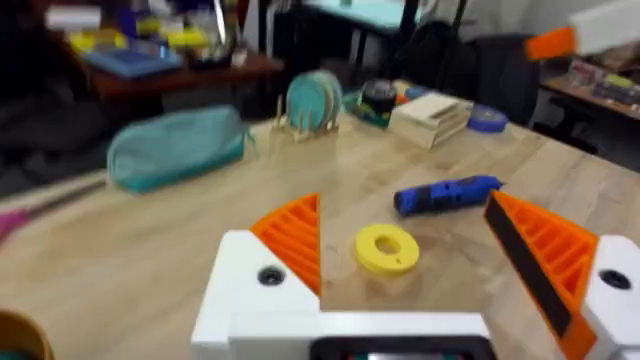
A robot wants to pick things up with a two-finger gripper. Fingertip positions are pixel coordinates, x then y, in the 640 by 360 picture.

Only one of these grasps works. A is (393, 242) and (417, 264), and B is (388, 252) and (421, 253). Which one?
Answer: B

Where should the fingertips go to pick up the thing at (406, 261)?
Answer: [[349, 239], [383, 251]]

